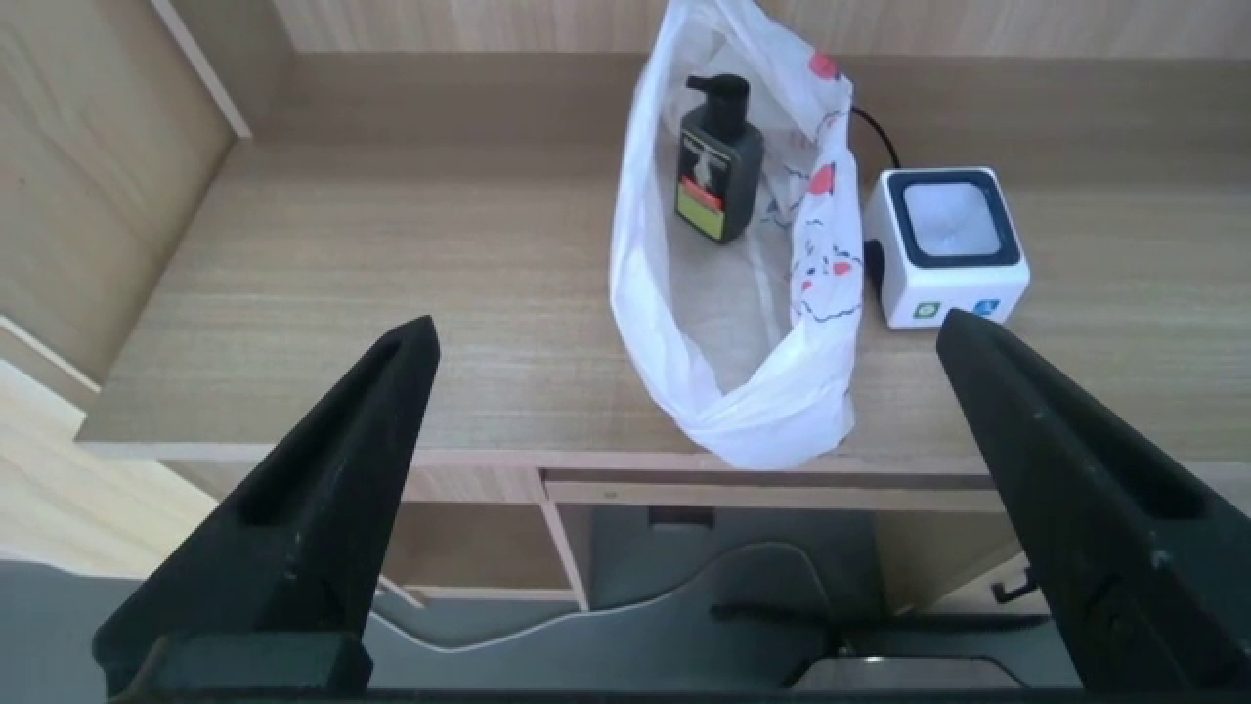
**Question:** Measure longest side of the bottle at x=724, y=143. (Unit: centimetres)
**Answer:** 12.7 centimetres

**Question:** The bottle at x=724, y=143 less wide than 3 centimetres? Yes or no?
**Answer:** No

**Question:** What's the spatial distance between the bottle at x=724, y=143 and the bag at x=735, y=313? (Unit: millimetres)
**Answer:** 125 millimetres

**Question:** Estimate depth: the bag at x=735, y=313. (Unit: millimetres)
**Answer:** 496 millimetres

